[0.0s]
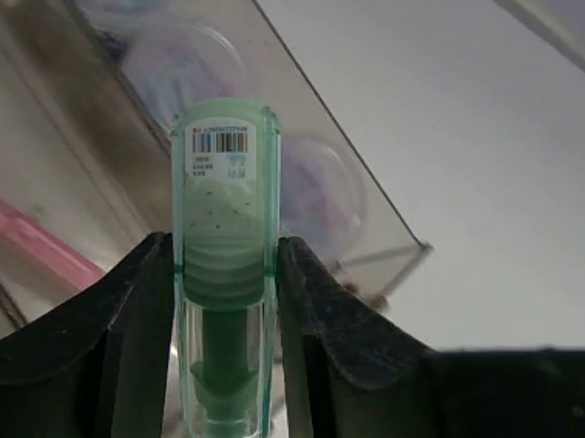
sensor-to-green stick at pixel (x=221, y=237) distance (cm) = 13.7
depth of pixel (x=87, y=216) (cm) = 26.1
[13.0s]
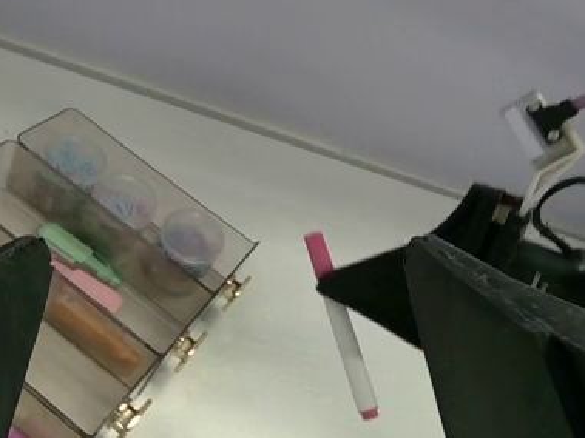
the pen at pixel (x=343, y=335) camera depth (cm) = 36.8
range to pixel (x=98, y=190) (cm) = 52.4
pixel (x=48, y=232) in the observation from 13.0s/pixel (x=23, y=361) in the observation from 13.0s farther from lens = pixel (x=48, y=232) in the observation from 13.0s
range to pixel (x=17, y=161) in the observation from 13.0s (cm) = 51.1
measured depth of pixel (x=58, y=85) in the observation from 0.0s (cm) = 26.3
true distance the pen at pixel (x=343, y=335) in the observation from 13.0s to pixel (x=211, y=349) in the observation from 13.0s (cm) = 19.5
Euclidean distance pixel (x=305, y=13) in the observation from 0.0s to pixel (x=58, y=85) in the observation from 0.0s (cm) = 16.1
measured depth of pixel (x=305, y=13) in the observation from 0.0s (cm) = 35.7
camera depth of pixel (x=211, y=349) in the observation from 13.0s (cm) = 52.8
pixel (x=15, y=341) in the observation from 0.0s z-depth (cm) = 8.2
